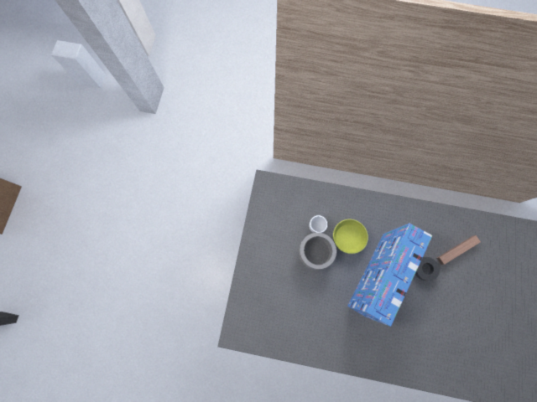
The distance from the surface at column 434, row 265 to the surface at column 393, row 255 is 226mm.
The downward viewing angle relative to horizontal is 76 degrees.
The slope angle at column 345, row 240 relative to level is 0 degrees.
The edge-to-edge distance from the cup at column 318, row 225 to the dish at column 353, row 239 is 24mm.
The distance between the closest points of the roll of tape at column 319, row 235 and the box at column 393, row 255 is 93mm.
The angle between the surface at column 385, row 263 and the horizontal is 89 degrees.
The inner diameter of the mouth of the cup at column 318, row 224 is 43mm.
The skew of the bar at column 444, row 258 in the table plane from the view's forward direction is 62 degrees.
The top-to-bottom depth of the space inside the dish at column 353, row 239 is 24mm.
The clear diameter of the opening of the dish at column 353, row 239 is 91mm.
